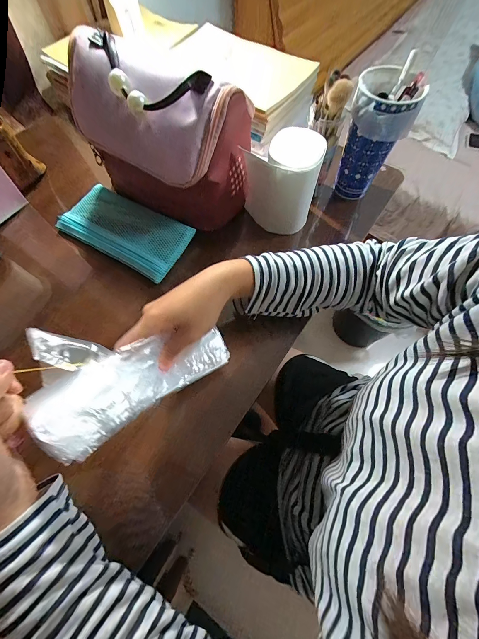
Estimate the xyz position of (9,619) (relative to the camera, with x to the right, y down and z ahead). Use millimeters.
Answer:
(-141, 184, 169)

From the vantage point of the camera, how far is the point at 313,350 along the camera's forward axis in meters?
1.189

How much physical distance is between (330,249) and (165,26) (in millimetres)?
680

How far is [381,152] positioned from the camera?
0.414 meters

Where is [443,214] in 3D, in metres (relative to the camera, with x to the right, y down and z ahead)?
(0.665, -0.342, 0.895)

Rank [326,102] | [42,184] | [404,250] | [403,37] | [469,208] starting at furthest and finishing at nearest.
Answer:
[403,37]
[469,208]
[42,184]
[326,102]
[404,250]

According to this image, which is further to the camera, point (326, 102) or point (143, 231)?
point (143, 231)

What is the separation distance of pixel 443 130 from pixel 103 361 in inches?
52.71

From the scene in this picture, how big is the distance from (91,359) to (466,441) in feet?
0.969

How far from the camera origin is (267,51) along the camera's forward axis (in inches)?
21.08

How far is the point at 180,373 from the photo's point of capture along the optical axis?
31.5 cm

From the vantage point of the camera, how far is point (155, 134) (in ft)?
1.120

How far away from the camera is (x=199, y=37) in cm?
60.0

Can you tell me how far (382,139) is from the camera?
393 mm

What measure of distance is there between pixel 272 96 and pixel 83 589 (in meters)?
0.890

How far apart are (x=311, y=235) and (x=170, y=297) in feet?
1.457

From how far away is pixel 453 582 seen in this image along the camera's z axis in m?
0.146

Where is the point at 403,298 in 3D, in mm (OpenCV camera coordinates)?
(177, -23, 296)

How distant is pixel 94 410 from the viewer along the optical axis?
0.226 metres

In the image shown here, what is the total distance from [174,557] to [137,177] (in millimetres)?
921

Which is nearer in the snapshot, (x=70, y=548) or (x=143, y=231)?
(x=70, y=548)

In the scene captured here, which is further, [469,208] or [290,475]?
[469,208]

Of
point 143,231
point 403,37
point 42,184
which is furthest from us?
point 403,37
